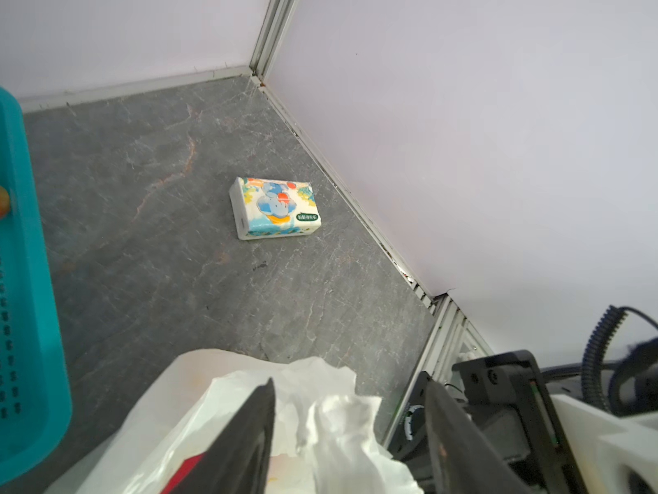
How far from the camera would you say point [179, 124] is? 510 mm
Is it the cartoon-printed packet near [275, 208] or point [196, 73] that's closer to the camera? The cartoon-printed packet near [275, 208]
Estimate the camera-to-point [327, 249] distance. 575 mm
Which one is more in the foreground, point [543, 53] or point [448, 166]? Point [543, 53]
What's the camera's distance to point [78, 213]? 386 mm
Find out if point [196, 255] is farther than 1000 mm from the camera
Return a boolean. False
